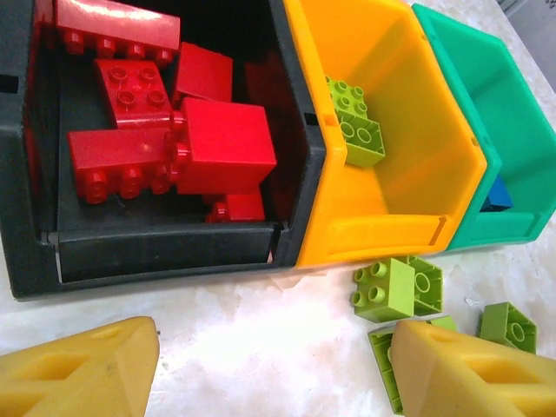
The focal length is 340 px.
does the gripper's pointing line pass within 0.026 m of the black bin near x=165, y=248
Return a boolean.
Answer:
false
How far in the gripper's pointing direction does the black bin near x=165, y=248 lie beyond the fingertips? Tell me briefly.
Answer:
To be level with the black bin near x=165, y=248, the gripper must still advance 5.2 cm.
